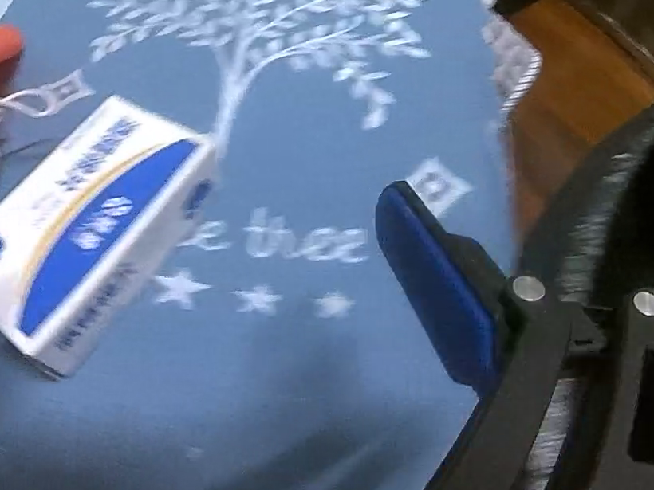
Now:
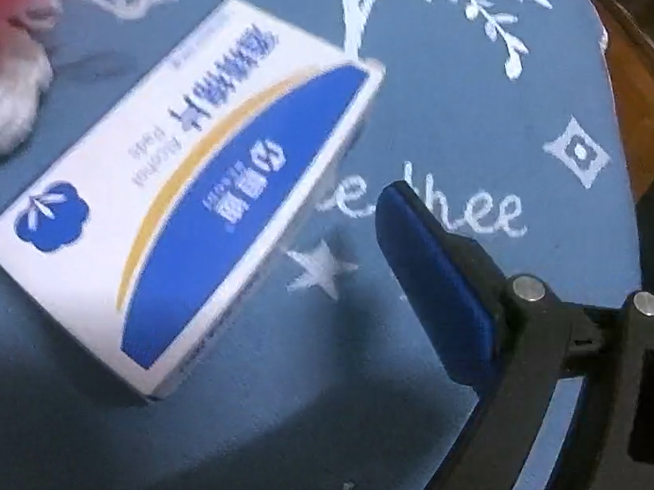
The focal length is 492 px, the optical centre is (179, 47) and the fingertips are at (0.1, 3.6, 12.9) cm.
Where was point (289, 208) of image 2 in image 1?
[127, 242]
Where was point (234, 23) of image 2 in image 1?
[109, 116]
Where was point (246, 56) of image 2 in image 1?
[113, 139]
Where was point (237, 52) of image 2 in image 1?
[107, 137]
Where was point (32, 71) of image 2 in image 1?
out of view
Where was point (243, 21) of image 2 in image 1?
[116, 114]
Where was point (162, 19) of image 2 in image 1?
[73, 113]
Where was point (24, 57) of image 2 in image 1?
out of view
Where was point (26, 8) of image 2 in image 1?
out of view
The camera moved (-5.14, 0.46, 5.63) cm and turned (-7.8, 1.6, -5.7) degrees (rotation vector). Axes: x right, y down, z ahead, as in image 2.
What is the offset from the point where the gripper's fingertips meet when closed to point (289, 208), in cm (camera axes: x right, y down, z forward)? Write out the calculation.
Match in image 1: (127, 242)
Lens distortion: small
Without the rotation = (127, 242) rotated by (7.8, -1.6, 5.7) degrees = (100, 162)
Disparity in x = 100 − 289 = -189 px
Pixels from centre = 100 − 179 = -79 px
Depth = (focal length × move right − pixels from centre × move ahead) / disparity = (492 × (-5.14) − (-79) × 5.63) / (-189) = (-2528.88 − (-444.77)) / (-189) = -2084.11 / (-189) = 11.0 cm
Right of the camera ≈ 2.6 cm
Down from the camera ≈ 3.8 cm
Offset = (right, down, depth) − fingertips = (2.6, 3.8, 11.0) − (0.1, 3.6, 12.9) = (2.5, 0.2, -1.9) cm
Would the fingertips close on that exact spot? maybe
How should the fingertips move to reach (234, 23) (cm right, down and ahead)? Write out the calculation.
Match in image 1: (109, 116)
Lens distortion: small
Without the rotation = (109, 116) rotated by (7.8, -1.6, 5.7) degrees = (92, 41)
Disparity in x = 92 − 234 = -142 px
Pixels from centre = 92 − 179 = -87 px
Depth = (focal length × move right − pixels from centre × move ahead) / disparity = (492 × (-5.14) − (-87) × 5.63) / (-142) = (-2528.88 − (-489.81)) / (-142) = -2039.07 / (-142) = 14.4 cm
Right of the camera = (x − centre x) × depth / focal length = (234 − 179) × 14.4 / 492 = 1.6 cm
Down from the camera = (y − centre y) × depth / focal length = (23 − 47) × 14.4 / 492 = -0.7 cm
Offset = (right, down, depth) − fingertips = (1.6, -0.7, 14.4) − (0.1, 3.6, 12.9) = (1.5, -4.3, 1.5) cm
Would the fingertips close on that exact spot? no
